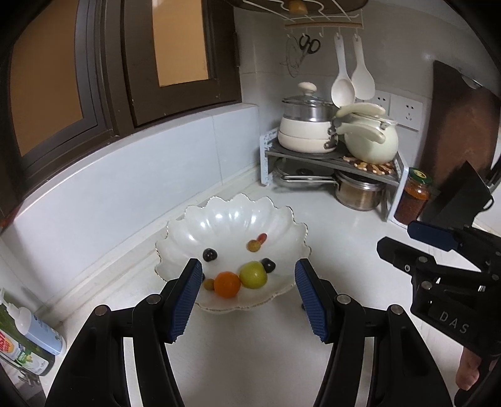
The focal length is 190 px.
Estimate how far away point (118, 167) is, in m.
0.301
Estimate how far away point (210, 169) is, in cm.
49.3
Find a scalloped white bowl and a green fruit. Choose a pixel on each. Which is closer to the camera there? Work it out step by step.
Scalloped white bowl: at (232, 219), depth ≈ 44.5 cm
Green fruit: at (253, 275), depth ≈ 30.0 cm
Depths: 30.0 < 44.5
Closer: green fruit
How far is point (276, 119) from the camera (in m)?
0.627
